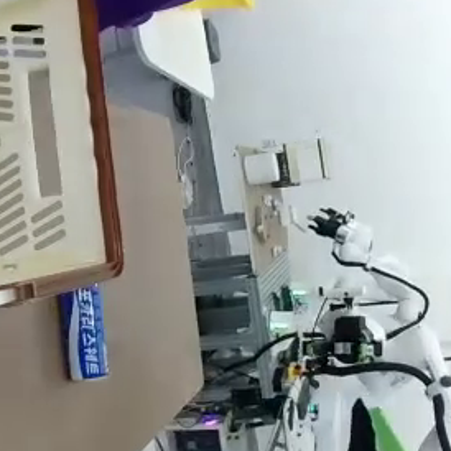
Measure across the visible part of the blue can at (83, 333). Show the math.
Physical span ≈ 5.5 cm
Edge pixels: (62, 336), (105, 331)
Span in pixels = √((105 - 62)² + (336 - 331)²) = 43 px
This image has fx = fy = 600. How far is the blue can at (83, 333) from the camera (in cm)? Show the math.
Distance from the camera = focal length × physical span / span in pixels = 600 × 5.5 / 43 = 76.7 cm
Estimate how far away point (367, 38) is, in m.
3.93
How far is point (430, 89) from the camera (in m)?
3.84
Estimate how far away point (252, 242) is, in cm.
263.3
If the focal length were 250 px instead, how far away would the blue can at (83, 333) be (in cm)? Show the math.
Distance from the camera = focal length × physical span / span in pixels = 250 × 5.5 / 43 = 32.0 cm
